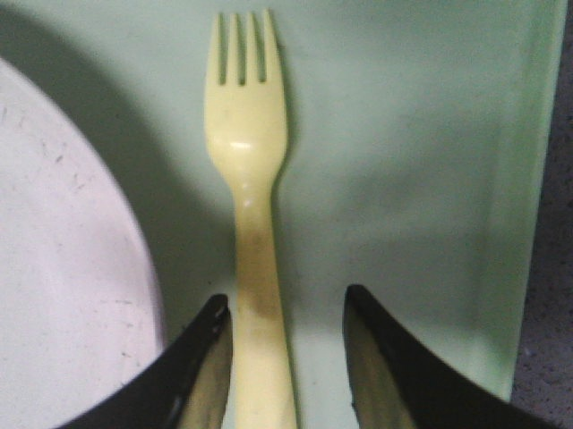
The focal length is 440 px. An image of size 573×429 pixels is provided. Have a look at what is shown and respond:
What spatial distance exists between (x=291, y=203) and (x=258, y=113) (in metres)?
0.032

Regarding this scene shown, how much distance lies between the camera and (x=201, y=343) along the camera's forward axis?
0.285ft

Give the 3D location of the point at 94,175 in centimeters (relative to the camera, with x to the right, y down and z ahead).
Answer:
(-5.7, -0.9, 13.3)

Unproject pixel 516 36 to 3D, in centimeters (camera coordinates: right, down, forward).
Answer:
(7.2, -5.2, 13.8)

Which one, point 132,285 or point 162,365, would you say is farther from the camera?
point 132,285

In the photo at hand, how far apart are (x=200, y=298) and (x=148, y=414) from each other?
88 millimetres

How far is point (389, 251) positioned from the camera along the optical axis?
5.85 inches

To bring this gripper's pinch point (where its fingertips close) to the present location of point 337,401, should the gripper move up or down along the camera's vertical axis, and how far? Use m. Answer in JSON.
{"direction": "down", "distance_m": 0.038}

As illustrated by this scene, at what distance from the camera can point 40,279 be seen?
0.148 m

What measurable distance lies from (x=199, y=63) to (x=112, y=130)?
0.036m

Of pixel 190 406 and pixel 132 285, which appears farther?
pixel 132 285

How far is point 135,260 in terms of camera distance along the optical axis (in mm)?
127

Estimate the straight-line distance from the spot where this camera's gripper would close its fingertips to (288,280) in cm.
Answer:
3.5

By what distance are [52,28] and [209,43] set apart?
0.164 feet

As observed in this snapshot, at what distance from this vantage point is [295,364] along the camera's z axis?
0.507 feet

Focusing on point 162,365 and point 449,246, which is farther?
point 449,246

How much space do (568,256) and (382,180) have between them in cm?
6.8

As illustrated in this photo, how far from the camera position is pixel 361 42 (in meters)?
0.141

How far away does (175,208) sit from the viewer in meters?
0.148

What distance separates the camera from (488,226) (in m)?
0.146

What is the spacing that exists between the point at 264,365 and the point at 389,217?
0.213 ft

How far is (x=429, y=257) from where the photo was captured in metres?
0.148

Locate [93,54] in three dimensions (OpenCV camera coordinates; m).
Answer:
(-0.061, -0.048, 0.142)

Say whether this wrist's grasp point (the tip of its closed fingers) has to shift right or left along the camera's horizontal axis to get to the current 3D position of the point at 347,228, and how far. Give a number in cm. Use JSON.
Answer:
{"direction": "right", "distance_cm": 1.9}

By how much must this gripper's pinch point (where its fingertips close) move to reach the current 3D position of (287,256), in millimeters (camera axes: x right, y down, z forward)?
(-2, -14, 33)
